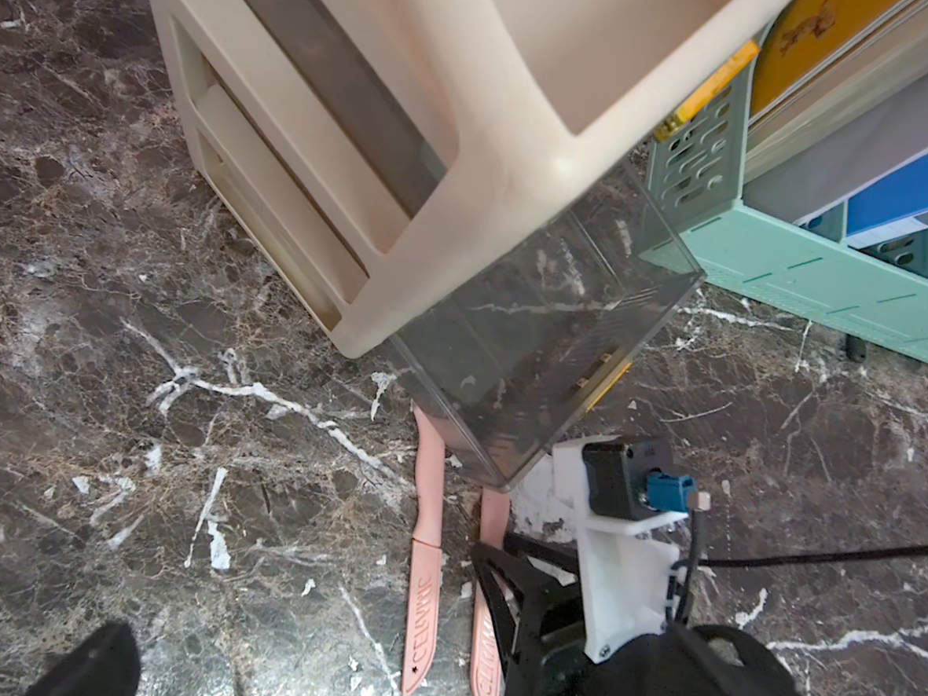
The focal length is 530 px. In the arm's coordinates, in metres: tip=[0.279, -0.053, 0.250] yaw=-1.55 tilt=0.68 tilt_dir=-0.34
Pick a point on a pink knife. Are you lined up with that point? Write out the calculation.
Pink knife: pixel (421, 633)
Spot straight below the gripper: (284, 508)
Offset right in the image ≈ 0.085 m
Offset up in the image ≈ -0.073 m
Image right, in the arm's axes = (cos(yaw), sin(yaw)) = (cos(-1.55), sin(-1.55)) = (0.021, -1.000)
Image up, in the arm's axes = (-sin(yaw), cos(yaw)) = (1.000, 0.021)
Move = offset right × image right + offset up × image up = 0.085 × (0.021, -1.000) + (-0.073) × (1.000, 0.021) = (-0.071, -0.087) m
Goal = tip + move = (0.279, -0.053) + (-0.071, -0.087) = (0.208, -0.140) m
Distance to move = √((-0.071)² + (-0.087)²) = 0.112 m
Lined up (within 0.02 m)? 0.112 ≥ 0.02, so no
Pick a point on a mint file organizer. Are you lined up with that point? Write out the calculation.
Mint file organizer: pixel (877, 292)
Spot straight below the gripper: (284, 508)
Offset right in the image ≈ 0.395 m
Offset up in the image ≈ 0.131 m
Image right, in the arm's axes = (cos(yaw), sin(yaw)) = (cos(-1.55), sin(-1.55)) = (0.021, -1.000)
Image up, in the arm's axes = (-sin(yaw), cos(yaw)) = (1.000, 0.021)
Move = offset right × image right + offset up × image up = 0.395 × (0.021, -1.000) + 0.131 × (1.000, 0.021) = (0.139, -0.392) m
Goal = tip + move = (0.279, -0.053) + (0.139, -0.392) = (0.418, -0.445) m
Distance to move = √(0.139² + (-0.392)²) = 0.416 m
Lined up (within 0.02 m)? 0.416 ≥ 0.02, so no
